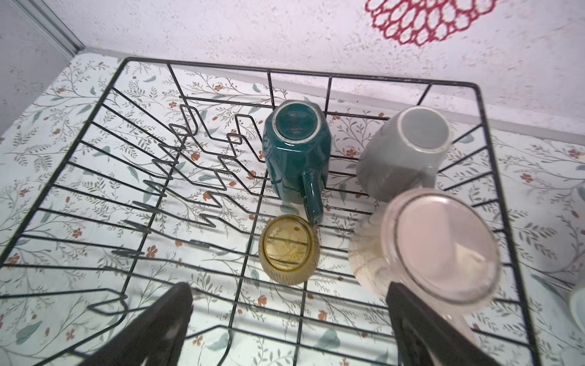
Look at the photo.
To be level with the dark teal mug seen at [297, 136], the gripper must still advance 5.0 inches.
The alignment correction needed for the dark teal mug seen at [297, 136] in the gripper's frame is 0.2 inches right and 1.4 inches up.
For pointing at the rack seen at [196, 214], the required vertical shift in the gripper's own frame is down.
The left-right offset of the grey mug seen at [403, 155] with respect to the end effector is 4.4 inches right.
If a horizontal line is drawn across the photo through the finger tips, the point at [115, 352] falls below it.
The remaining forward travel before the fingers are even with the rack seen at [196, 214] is 7.7 inches.
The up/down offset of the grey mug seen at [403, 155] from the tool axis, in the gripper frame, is 0.6 inches up.
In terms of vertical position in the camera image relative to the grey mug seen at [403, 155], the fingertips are further down.
